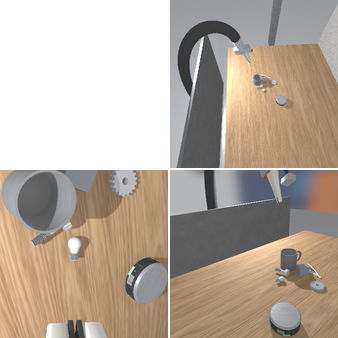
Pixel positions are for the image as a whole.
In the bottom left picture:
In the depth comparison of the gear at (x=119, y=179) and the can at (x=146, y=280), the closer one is the gear.
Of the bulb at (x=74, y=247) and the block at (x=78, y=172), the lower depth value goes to the block.
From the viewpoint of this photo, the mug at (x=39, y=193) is 34.7cm away.
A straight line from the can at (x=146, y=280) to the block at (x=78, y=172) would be 23.3cm long.
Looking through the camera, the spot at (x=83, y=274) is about 43.5cm away.
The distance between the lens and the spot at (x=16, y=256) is 36.8cm.
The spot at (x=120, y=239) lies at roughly 44.6cm from the camera.
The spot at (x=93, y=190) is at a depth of 39.0cm.
